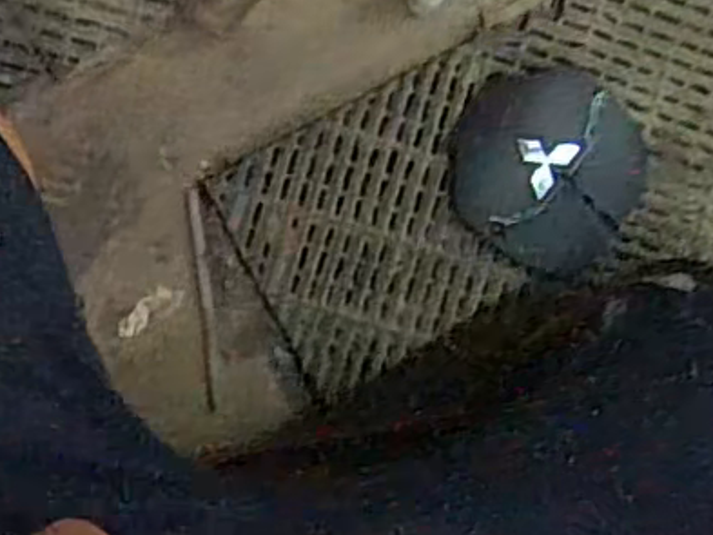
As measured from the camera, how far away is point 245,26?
70.9cm

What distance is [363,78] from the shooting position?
0.74m

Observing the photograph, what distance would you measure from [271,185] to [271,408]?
0.15m

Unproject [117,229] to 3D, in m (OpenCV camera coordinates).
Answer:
(-0.165, -0.026, 0.719)

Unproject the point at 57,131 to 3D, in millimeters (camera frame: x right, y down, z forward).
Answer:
(-201, -91, 703)

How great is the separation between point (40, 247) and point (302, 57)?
1.098 feet

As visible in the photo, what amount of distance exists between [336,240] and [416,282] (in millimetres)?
63

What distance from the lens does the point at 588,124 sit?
0.73 m

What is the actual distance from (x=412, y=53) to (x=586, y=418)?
28.0 centimetres

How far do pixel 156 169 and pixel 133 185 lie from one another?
0.065 feet

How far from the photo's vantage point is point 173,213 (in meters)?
0.72

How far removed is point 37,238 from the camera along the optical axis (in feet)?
1.44

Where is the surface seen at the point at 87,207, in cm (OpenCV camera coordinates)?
(-18.3, -4.1, 71.3)

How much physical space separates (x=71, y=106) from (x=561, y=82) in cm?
33.4

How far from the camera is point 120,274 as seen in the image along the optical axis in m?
0.72

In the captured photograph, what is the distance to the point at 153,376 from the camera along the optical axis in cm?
72.6

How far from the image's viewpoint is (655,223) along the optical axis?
2.493 feet

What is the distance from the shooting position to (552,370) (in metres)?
0.66
